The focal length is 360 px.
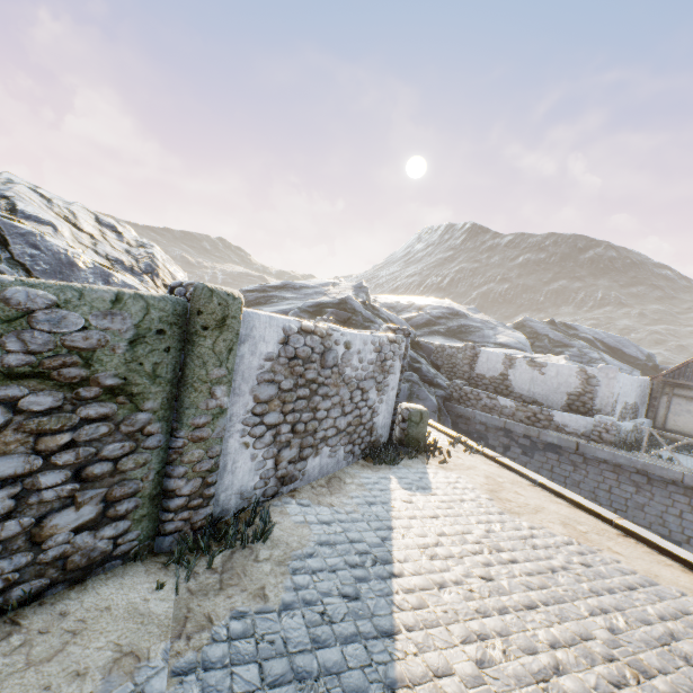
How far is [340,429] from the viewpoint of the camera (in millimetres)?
7417

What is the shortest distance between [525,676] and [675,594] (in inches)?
140

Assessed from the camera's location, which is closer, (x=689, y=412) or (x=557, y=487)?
(x=557, y=487)

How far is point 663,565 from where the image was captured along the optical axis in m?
6.04

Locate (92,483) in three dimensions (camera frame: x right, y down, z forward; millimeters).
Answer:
(-2538, 1379, 3567)

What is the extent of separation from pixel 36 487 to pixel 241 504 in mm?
2720

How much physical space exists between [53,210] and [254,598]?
40.3ft

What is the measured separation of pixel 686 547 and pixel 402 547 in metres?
13.4

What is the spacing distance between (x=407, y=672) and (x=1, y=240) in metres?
7.07

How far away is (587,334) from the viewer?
3642 centimetres

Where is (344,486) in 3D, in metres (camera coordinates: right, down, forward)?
(-0.05, 2.68, 6.89)

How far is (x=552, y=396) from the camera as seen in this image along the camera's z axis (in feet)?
54.5

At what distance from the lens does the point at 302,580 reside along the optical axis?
166 inches

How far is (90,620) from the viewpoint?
10.7ft

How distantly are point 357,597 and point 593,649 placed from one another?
8.54ft

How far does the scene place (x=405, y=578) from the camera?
457 centimetres

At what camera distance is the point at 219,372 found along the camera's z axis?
4.43 m

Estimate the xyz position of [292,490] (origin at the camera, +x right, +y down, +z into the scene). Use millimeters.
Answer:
(-959, 2555, 6351)

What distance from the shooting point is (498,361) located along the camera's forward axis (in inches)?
722

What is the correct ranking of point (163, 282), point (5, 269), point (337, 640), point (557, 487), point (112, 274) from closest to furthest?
point (337, 640)
point (5, 269)
point (112, 274)
point (557, 487)
point (163, 282)

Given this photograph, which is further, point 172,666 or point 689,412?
point 689,412

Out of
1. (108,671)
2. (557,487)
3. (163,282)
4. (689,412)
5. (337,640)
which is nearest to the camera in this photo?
(108,671)
